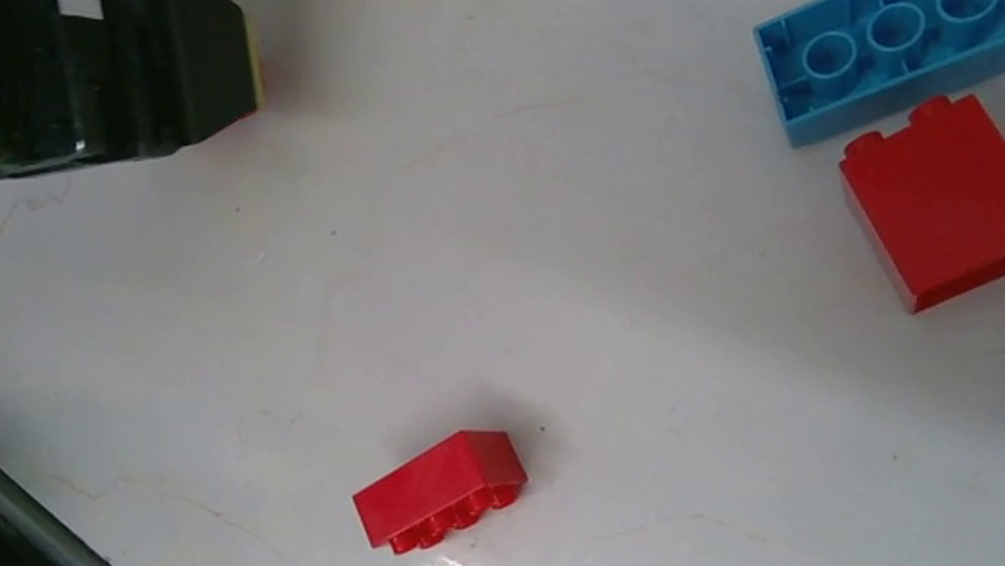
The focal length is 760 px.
### From end to end, how long is the smaller red brick at column 440, row 490? A rough figure will do.
6 cm

### What depth would a depth sensor at the camera report for the long blue brick at column 908, row 27? A rough figure will do.
20 cm

